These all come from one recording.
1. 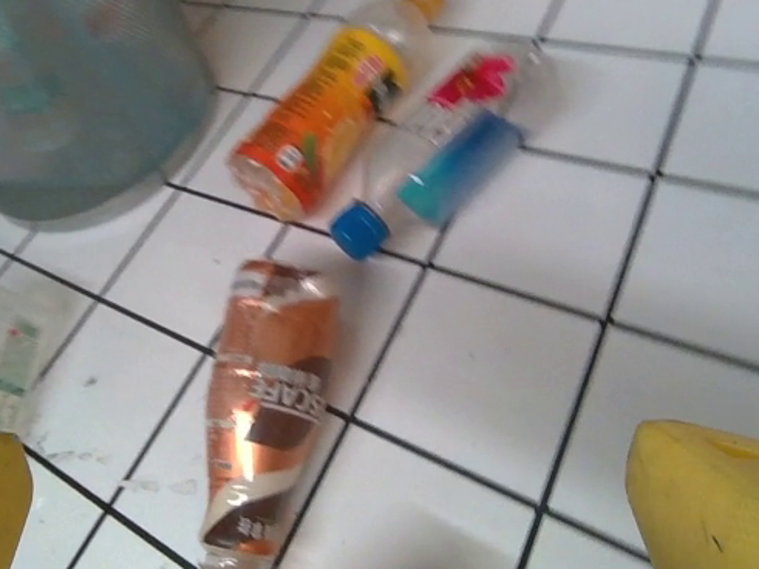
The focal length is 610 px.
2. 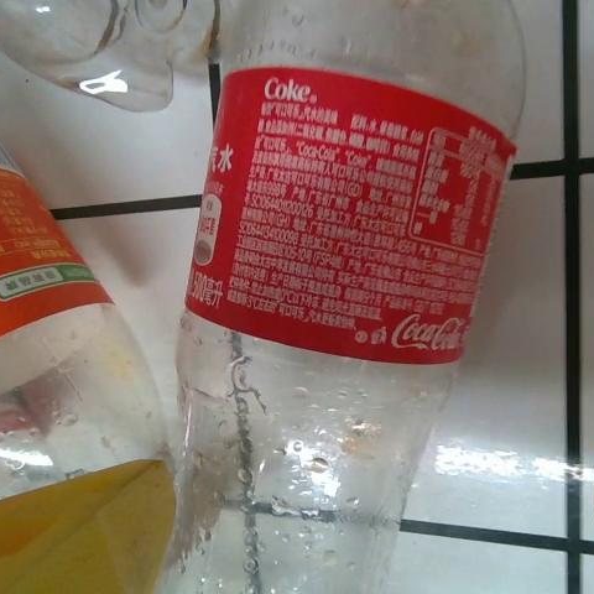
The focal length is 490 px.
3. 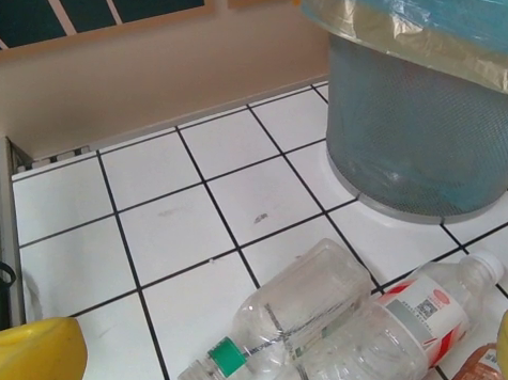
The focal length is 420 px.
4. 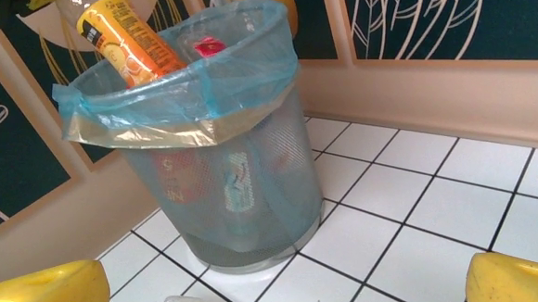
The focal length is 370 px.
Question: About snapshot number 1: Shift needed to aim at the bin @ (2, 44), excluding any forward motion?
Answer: Left 0.169m; up 0.019m.

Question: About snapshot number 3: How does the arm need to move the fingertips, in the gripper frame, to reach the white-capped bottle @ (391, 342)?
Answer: Right 0.078m; down 0.164m; forward 0.149m.

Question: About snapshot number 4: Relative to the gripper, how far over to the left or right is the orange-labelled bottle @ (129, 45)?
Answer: Left 0.148m.

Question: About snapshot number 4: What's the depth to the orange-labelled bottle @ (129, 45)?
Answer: 0.361m.

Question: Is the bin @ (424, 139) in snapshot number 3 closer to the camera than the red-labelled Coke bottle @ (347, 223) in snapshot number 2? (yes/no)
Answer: No.

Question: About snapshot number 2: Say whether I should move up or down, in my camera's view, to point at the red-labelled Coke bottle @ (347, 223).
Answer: Up.

